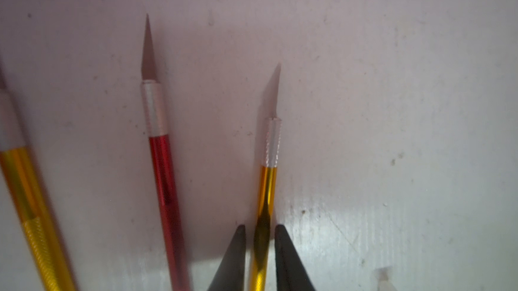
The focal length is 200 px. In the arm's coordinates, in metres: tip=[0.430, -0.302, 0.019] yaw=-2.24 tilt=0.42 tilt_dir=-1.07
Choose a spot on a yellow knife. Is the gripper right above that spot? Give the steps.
Yellow knife: at (267, 196)
Spot straight below the gripper: (260, 237)
Offset right in the picture ≈ 0.004 m
Offset up in the picture ≈ 0.020 m
Picture right, in the arm's axes = (cos(yaw), sin(yaw)) = (cos(-2.24), sin(-2.24)) = (-0.620, -0.784)
Picture up, in the arm's axes = (-sin(yaw), cos(yaw)) = (0.784, -0.620)
Move = offset right × picture right + offset up × picture up = 0.004 × (-0.620, -0.784) + 0.020 × (0.784, -0.620) = (0.013, -0.016) m
Goal = tip + move = (0.430, -0.302) + (0.013, -0.016) = (0.443, -0.318) m
Distance to move = √(0.013² + (-0.016)²) = 0.021 m
Lined up (within 0.02 m)? 0.021 ≥ 0.02, so no
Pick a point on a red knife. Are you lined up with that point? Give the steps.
Red knife: at (165, 181)
Spot straight below the gripper: (260, 237)
Offset right in the picture ≈ -0.041 m
Offset up in the picture ≈ 0.030 m
Picture right, in the arm's axes = (cos(yaw), sin(yaw)) = (cos(-2.24), sin(-2.24)) = (-0.620, -0.784)
Picture up, in the arm's axes = (-sin(yaw), cos(yaw)) = (0.784, -0.620)
Move = offset right × picture right + offset up × picture up = -0.041 × (-0.620, -0.784) + 0.030 × (0.784, -0.620) = (0.049, 0.014) m
Goal = tip + move = (0.430, -0.302) + (0.049, 0.014) = (0.479, -0.288) m
Distance to move = √(0.049² + 0.014²) = 0.051 m
Lined up (within 0.02 m)? 0.051 ≥ 0.02, so no
